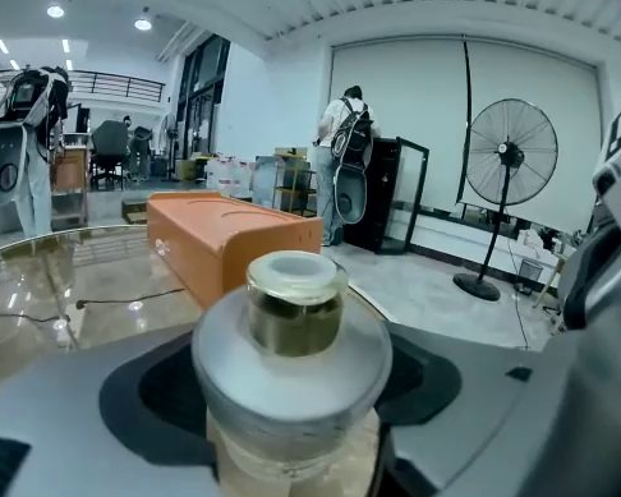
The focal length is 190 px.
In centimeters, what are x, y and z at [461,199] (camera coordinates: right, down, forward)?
(161.3, -46.4, 177.6)

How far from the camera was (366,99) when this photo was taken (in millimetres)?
2011

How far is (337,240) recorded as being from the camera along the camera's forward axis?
1.875 metres

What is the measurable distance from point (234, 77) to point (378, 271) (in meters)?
4.203

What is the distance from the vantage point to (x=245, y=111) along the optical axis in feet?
9.198

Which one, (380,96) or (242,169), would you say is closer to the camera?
(380,96)

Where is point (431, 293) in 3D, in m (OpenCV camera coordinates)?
(0.824, 0.316, 1.244)

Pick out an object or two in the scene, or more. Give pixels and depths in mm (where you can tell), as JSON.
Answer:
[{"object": "small container", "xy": [291, 326], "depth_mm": 66}, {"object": "standing fan", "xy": [510, 159]}]

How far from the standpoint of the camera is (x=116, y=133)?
1333mm

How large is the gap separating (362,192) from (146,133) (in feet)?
12.470

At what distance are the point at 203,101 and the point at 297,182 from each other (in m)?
4.617

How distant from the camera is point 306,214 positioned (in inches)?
95.58

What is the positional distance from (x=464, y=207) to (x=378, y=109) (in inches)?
59.06

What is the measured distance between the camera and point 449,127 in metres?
1.653

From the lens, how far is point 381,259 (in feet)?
5.572

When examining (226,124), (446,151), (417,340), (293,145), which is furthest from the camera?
(226,124)

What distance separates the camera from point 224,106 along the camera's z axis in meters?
3.050

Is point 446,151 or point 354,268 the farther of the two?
point 446,151
